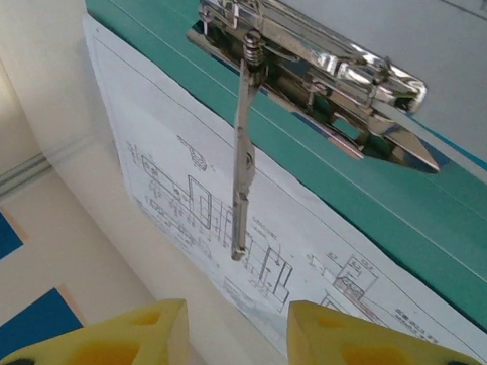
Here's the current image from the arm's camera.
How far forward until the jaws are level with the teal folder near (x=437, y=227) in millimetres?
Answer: About 30mm
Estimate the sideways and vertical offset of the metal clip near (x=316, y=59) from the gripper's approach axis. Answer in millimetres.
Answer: 22mm to the right, 51mm up
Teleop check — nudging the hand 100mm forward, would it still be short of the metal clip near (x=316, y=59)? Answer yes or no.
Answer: No
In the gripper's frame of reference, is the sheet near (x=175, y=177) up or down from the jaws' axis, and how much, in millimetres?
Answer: 49mm down
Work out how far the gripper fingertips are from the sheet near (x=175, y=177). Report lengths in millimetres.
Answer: About 180mm
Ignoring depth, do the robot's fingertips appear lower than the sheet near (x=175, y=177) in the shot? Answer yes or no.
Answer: Yes
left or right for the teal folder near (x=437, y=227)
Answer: Right
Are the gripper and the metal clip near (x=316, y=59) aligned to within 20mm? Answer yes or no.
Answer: No
